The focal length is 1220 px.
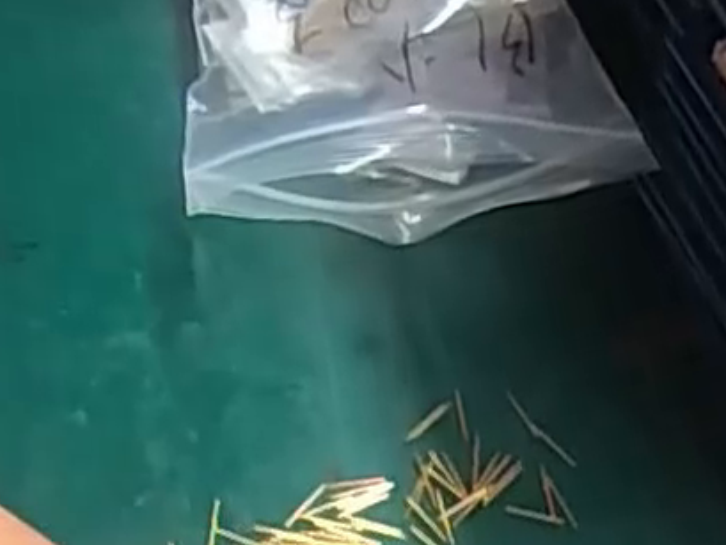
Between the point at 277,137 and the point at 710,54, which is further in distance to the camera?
the point at 277,137

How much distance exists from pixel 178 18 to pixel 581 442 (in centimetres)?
21.6

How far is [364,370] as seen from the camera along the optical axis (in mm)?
370

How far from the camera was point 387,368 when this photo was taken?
1.213 ft

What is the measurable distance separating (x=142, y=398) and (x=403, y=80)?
0.124 m

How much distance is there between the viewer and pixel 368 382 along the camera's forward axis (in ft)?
1.205

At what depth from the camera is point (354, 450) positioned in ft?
1.153

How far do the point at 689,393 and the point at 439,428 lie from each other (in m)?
0.075

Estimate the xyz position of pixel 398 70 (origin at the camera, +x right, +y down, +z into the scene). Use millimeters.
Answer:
(11, -63, 375)

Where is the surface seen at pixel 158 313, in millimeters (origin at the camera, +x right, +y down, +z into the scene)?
(-62, 12, 378)

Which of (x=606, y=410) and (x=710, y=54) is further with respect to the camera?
(x=606, y=410)

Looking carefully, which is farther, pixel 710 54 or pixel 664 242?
pixel 664 242

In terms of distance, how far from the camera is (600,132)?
1.256ft

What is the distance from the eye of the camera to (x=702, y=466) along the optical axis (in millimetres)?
347

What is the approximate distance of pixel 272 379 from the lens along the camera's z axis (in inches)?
14.34

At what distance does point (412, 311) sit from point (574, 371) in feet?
0.173

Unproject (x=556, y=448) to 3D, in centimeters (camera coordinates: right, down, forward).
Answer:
(5.5, 5.0, 35.1)

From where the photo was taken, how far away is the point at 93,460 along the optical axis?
0.351 m

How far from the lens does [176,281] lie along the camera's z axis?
38.4 centimetres

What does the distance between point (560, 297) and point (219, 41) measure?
14.7 cm

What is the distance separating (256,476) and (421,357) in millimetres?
61
